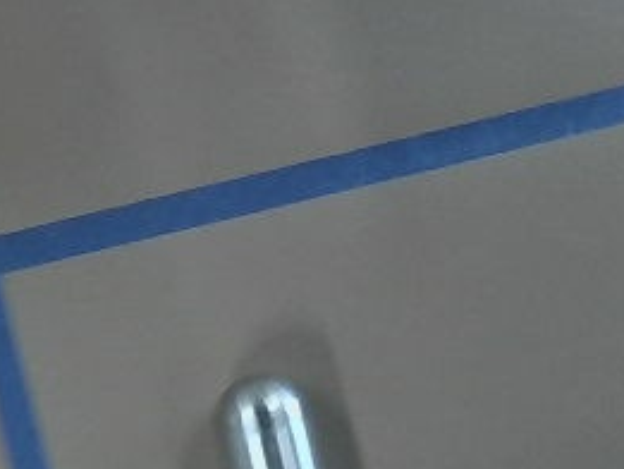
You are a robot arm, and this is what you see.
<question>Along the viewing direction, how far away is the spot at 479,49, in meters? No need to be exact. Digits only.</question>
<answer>0.30</answer>
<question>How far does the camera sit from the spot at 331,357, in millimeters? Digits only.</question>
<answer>288</answer>
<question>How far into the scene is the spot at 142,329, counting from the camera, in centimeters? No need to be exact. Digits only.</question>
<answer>28</answer>
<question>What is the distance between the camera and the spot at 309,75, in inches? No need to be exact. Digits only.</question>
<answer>11</answer>
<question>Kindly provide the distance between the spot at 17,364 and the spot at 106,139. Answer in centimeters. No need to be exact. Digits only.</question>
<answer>6</answer>
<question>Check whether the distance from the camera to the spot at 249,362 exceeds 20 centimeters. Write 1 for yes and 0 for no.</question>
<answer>1</answer>
